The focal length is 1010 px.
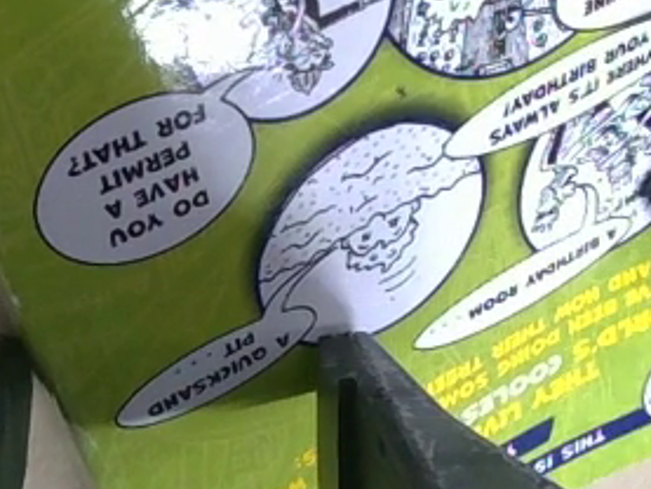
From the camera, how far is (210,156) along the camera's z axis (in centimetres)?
12.0

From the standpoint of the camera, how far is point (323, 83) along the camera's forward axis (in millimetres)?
122

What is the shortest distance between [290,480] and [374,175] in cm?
5.4

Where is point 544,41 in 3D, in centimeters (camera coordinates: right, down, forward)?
(2.9, -2.7, 13.8)

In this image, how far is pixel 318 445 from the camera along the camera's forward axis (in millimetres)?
155

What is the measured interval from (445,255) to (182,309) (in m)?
0.04

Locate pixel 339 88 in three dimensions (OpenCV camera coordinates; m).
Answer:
(0.001, -0.019, 0.124)

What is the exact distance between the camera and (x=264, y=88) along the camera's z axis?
0.389ft

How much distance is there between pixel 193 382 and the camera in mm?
139

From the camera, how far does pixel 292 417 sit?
0.15m

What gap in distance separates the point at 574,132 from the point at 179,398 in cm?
6.9

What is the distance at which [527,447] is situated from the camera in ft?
0.62

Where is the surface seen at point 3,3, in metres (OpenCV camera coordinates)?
(-0.032, -0.024, 0.097)

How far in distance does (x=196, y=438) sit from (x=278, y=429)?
0.01 metres

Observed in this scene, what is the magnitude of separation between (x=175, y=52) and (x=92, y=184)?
0.059 feet

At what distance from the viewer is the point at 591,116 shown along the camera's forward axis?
150 mm

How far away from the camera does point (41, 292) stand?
119mm

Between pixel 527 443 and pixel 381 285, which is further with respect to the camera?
pixel 527 443
